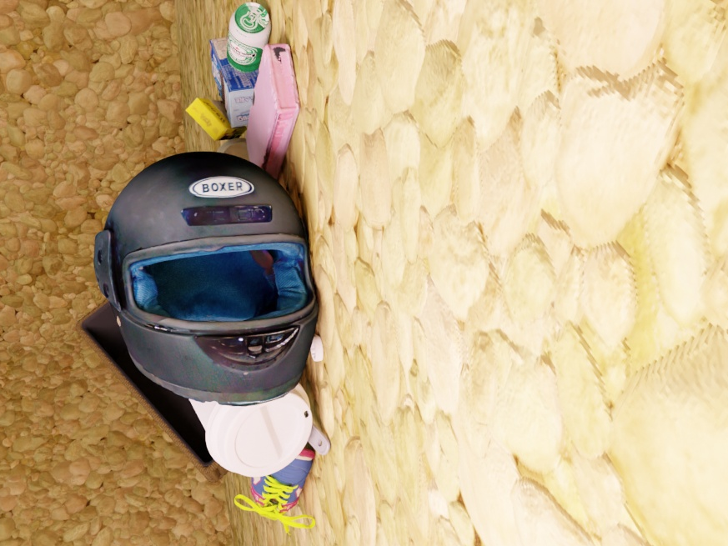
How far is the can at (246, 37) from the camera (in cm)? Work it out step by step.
Edge pixels: (253, 2), (243, 72)
Real span ≈ 9.2 cm
Span in the image = √((253 − 243)² + (72 − 2)²) = 71 px
Focal length ≈ 770 px
Depth = focal length × real span ÷ span in the image = 770 × 9.2 ÷ 71 = 99.8 cm
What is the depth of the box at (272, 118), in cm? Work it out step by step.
Edge pixels: (287, 44), (263, 168)
Real span ≈ 16.0 cm
Span in the image = √((287 − 263)² + (168 − 44)²) = 126 px
Depth = focal length × real span ÷ span in the image = 770 × 16.0 ÷ 126 = 97.8 cm
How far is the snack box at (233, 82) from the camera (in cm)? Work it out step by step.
Edge pixels: (216, 38), (245, 127)
Real span ≈ 13.9 cm
Span in the image = √((245 − 216)² + (127 − 38)²) = 94 px
Depth = focal length × real span ÷ span in the image = 770 × 13.9 ÷ 94 = 113.9 cm
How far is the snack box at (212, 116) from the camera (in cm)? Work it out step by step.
Edge pixels: (195, 98), (237, 137)
Real span ≈ 8.3 cm
Span in the image = √((237 − 195)² + (137 − 98)²) = 57 px
Depth = focal length × real span ÷ span in the image = 770 × 8.3 ÷ 57 = 112.1 cm
